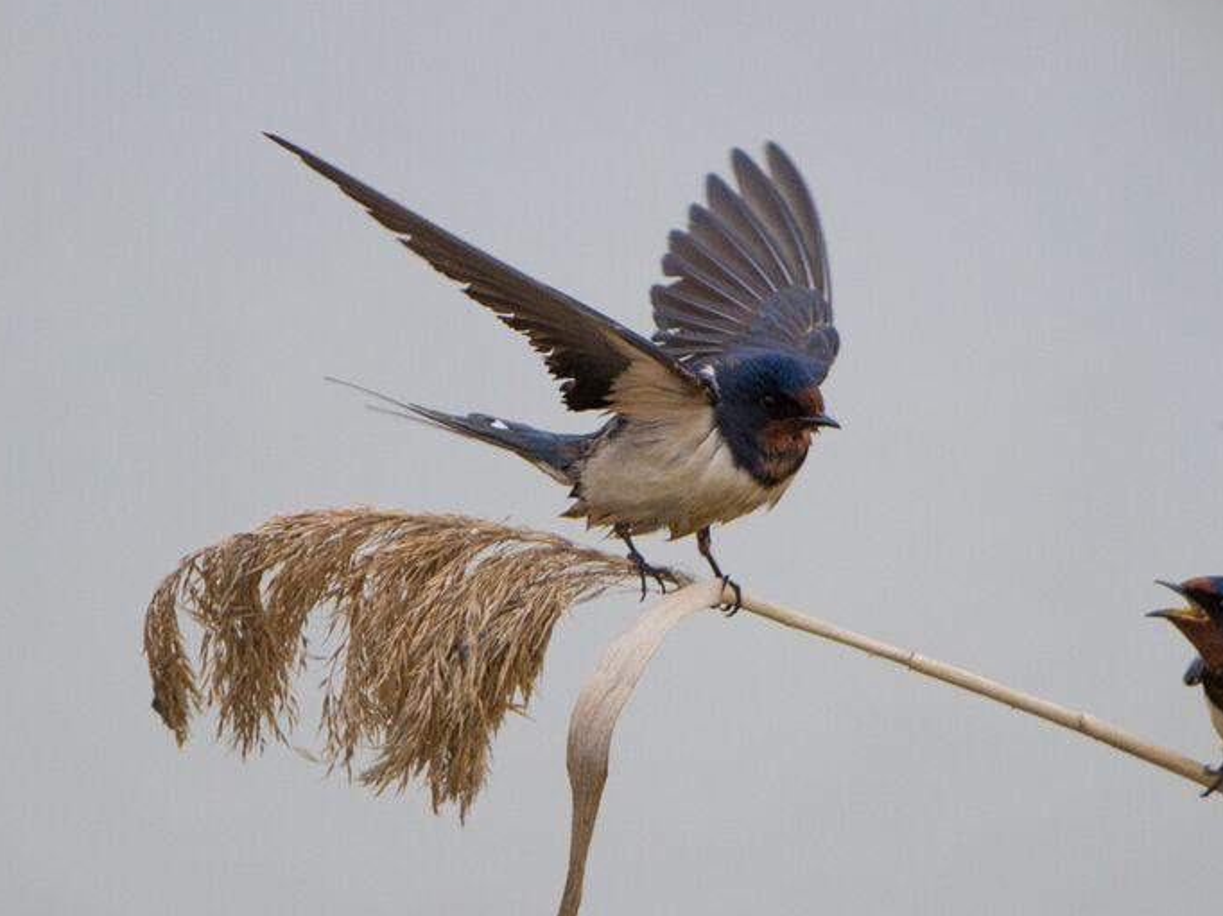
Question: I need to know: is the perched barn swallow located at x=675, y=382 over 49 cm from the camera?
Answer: yes

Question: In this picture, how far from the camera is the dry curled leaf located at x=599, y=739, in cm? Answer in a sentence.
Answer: The range from the camera to the dry curled leaf located at x=599, y=739 is 61.5 cm.

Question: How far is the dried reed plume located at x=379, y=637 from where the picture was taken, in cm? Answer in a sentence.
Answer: The distance from the camera to the dried reed plume located at x=379, y=637 is 66.5 cm.

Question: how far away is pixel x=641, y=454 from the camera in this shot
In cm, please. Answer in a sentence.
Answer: By my estimate, pixel x=641, y=454 is 78.8 cm from the camera.

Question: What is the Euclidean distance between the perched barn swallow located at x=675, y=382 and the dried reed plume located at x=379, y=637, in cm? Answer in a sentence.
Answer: Measured in 3D, the distance from the perched barn swallow located at x=675, y=382 to the dried reed plume located at x=379, y=637 is 14.6 cm.

